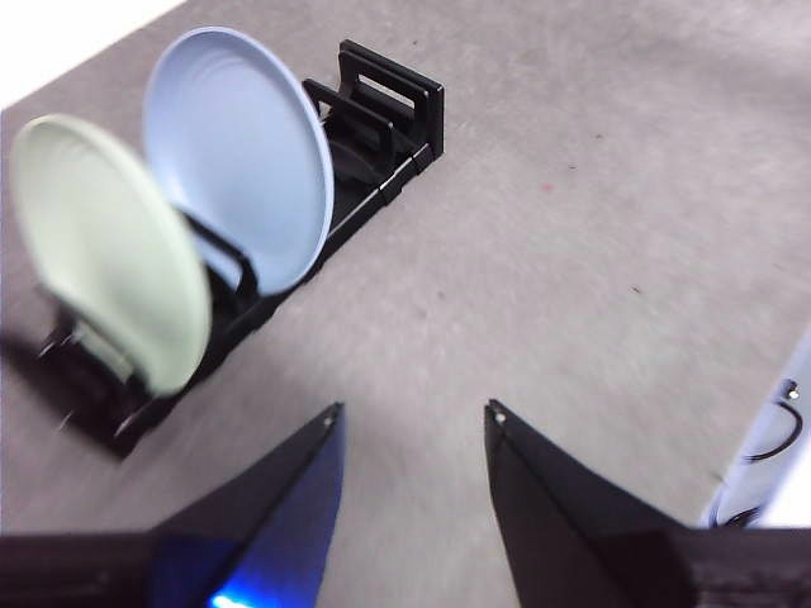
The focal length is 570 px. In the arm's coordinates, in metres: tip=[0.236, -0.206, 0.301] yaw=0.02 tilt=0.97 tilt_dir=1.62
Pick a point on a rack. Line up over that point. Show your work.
Rack: at (380, 122)
Going straight down, the gripper lands at: (440, 604)
Gap right in the image ≈ -0.038 m
Gap up in the image ≈ 0.358 m
Image right, in the arm's axes = (cos(yaw), sin(yaw)) = (cos(0.02), sin(0.02)) = (1.000, 0.020)
Image up, in the arm's axes = (-sin(yaw), cos(yaw)) = (-0.020, 1.000)
Move = gap right × image right + gap up × image up = -0.038 × (1.000, 0.020) + 0.358 × (-0.020, 1.000) = (-0.045, 0.357) m
Target = tip + move = (0.236, -0.206) + (-0.045, 0.357) = (0.191, 0.151) m
Distance to move = √((-0.045)² + 0.357²) = 0.360 m
Lined up already (within 0.02 m)? 0.360 ≥ 0.02, so no
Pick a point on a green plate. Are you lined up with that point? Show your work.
Green plate: at (108, 247)
Going straight down, the gripper lands at: (440, 604)
Gap right in the image ≈ -0.231 m
Gap up in the image ≈ 0.221 m
Image right, in the arm's axes = (cos(yaw), sin(yaw)) = (cos(0.02), sin(0.02)) = (1.000, 0.020)
Image up, in the arm's axes = (-sin(yaw), cos(yaw)) = (-0.020, 1.000)
Move = gap right × image right + gap up × image up = -0.231 × (1.000, 0.020) + 0.221 × (-0.020, 1.000) = (-0.235, 0.216) m
Target = tip + move = (0.236, -0.206) + (-0.235, 0.216) = (0.001, 0.010) m
Distance to move = √((-0.235)² + 0.216²) = 0.319 m
Lined up (within 0.02 m)? 0.319 ≥ 0.02, so no
